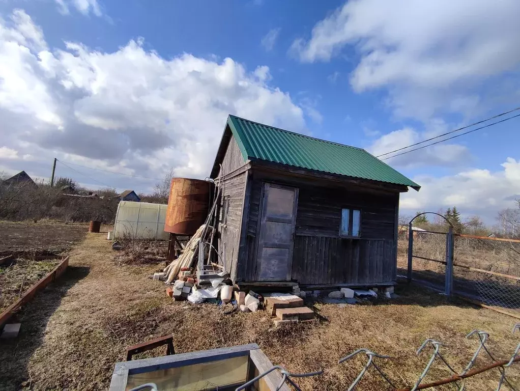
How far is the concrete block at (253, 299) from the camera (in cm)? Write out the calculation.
Opposite edges: (244, 301), (259, 301)
Physical size ≈ 34.6 cm
Size in the image = 259 - 244 = 15 px
Focal length ≈ 240 px
Depth = focal length × physical size / size in the image = 240 × 34.6 / 15 = 553.6 cm
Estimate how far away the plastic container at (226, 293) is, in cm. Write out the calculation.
Opposite edges: (227, 284), (225, 303)
Physical size ≈ 42.4 cm
Size in the image = √((227 - 225)² + (303 - 284)²) = 19 px
Depth = focal length × physical size / size in the image = 240 × 42.4 / 19 = 535.6 cm
